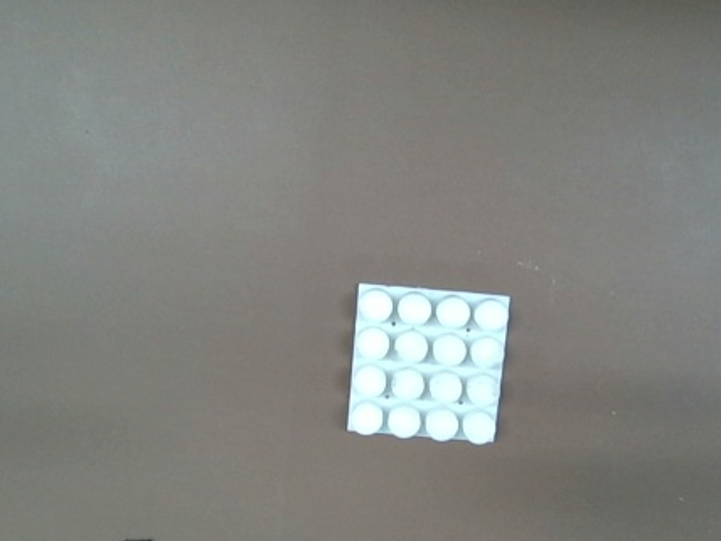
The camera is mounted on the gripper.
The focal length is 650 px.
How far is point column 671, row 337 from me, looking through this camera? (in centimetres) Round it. The camera sees point column 671, row 337 at a depth of 54 centimetres.
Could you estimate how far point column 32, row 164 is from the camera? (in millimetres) The z-distance from the camera to point column 32, row 164 is 561 millimetres.
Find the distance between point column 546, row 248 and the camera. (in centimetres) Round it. Point column 546, row 248 is at a depth of 54 centimetres.
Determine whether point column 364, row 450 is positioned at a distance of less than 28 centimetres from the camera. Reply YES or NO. NO
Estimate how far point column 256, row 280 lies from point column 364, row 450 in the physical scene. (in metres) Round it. Point column 364, row 450 and point column 256, row 280 are 0.17 metres apart.
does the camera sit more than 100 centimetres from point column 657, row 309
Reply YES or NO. NO
